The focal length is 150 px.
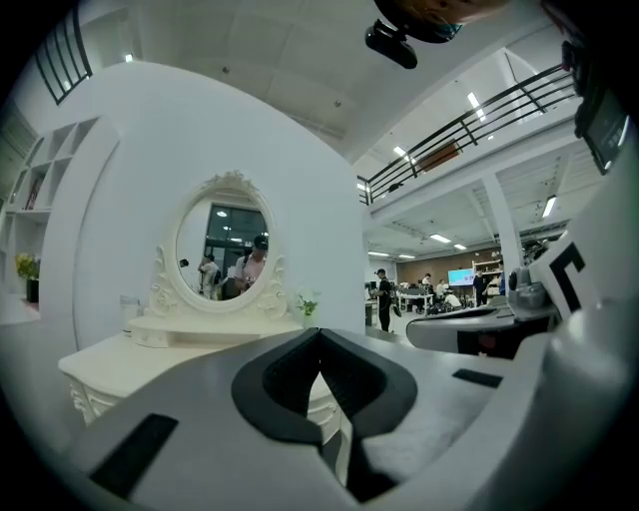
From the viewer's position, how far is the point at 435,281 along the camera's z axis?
18.326ft

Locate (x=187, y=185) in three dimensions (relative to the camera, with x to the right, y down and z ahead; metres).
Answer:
(-0.677, -0.364, 0.595)

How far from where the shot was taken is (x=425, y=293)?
192.08 inches

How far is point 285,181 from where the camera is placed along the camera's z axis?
2.864 feet

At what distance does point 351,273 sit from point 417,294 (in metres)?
5.64

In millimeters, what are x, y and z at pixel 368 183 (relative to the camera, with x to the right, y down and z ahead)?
(1327, -1883, 3605)

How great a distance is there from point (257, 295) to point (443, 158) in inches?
169.98

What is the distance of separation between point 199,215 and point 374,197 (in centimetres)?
391.0

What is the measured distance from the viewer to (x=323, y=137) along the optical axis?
4.41 m

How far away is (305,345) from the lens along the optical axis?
0.09 metres

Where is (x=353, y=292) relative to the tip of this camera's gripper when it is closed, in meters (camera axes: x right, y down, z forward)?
(0.235, 0.202, 0.878)

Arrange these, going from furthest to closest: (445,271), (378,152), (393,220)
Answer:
1. (445,271)
2. (378,152)
3. (393,220)

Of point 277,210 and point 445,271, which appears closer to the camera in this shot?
point 277,210

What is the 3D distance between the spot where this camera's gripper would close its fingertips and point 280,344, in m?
0.04

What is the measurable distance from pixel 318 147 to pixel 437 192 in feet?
8.30

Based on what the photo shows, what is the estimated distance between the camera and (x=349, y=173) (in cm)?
118.7

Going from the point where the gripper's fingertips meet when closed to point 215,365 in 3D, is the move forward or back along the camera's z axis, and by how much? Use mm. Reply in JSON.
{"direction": "back", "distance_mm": 56}

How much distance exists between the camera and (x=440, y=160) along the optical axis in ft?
8.31

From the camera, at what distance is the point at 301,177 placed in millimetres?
935

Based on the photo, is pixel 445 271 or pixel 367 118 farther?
pixel 445 271

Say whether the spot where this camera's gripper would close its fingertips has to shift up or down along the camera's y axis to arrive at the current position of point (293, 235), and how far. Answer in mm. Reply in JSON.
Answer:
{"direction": "up", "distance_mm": 168}

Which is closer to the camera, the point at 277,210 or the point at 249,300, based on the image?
the point at 249,300

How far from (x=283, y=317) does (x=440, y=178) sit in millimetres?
3345

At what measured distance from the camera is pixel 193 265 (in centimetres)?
59.2

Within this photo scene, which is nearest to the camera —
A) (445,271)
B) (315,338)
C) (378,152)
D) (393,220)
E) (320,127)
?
(315,338)

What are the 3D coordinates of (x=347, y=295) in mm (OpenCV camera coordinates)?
(197, 268, 960)

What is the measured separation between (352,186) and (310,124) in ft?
15.01
